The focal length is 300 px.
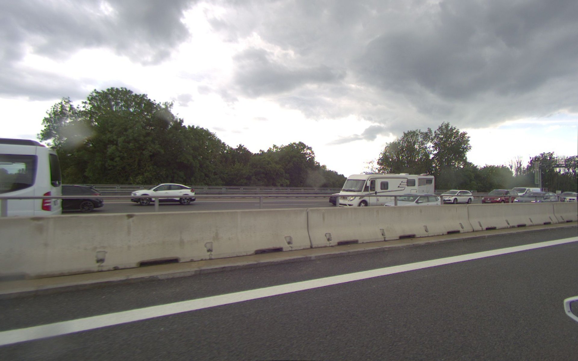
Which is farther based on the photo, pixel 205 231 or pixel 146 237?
pixel 205 231

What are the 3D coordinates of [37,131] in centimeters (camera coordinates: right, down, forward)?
(-3964, -767, 4629)

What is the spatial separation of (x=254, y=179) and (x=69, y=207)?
58121 millimetres

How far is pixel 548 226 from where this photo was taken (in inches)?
420

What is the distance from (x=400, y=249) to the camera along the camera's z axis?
21.9 ft

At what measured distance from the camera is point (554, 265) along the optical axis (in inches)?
221

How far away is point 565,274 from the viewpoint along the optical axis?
5059mm

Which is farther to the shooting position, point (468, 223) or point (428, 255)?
point (468, 223)

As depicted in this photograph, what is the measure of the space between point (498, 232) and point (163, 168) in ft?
152

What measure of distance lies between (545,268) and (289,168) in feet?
241

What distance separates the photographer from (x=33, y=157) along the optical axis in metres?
9.00

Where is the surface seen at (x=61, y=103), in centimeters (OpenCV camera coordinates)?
(-3635, -1215, 4699)

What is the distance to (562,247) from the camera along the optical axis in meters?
7.45

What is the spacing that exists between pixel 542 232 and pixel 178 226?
10.9 m

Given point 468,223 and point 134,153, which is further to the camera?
point 134,153

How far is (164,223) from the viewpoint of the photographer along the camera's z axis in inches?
201

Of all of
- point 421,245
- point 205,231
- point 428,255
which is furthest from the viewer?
point 421,245

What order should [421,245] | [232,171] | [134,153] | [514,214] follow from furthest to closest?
[232,171] → [134,153] → [514,214] → [421,245]

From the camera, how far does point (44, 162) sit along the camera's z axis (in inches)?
410

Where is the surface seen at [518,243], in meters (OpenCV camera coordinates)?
(5.85, 1.50, 7.62)

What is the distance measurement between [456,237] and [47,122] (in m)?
60.5

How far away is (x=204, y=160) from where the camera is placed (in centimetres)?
5168

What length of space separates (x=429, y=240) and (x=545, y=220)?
801 cm
